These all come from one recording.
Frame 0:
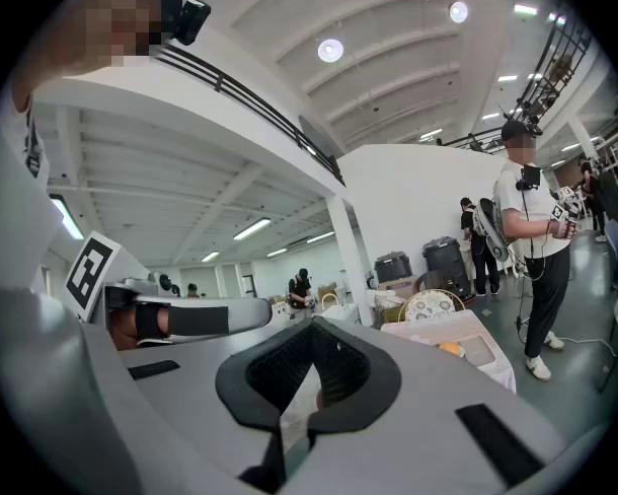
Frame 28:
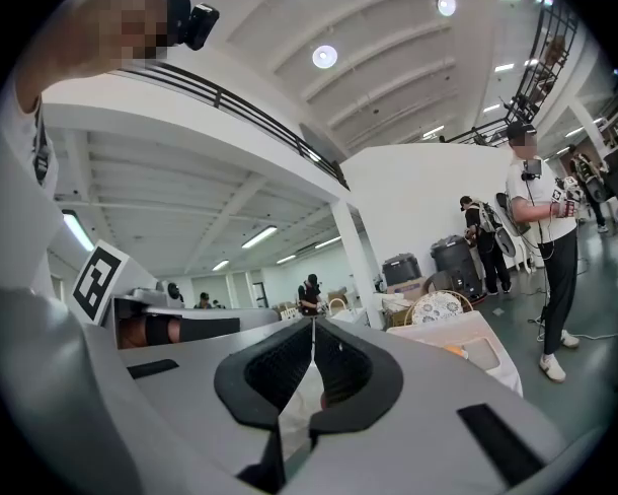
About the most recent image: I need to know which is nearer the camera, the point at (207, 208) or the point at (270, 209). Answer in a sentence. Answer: Of the point at (207, 208) and the point at (270, 209), the lower depth value goes to the point at (207, 208).
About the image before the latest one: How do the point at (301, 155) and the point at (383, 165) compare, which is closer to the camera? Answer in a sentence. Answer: Of the point at (301, 155) and the point at (383, 165), the one in front from the camera's view is the point at (301, 155).
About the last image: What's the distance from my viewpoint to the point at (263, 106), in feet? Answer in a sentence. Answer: The point at (263, 106) sits 8 ft from the camera.
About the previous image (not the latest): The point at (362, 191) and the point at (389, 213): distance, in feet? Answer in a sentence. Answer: The Euclidean distance from the point at (362, 191) to the point at (389, 213) measures 3 ft.
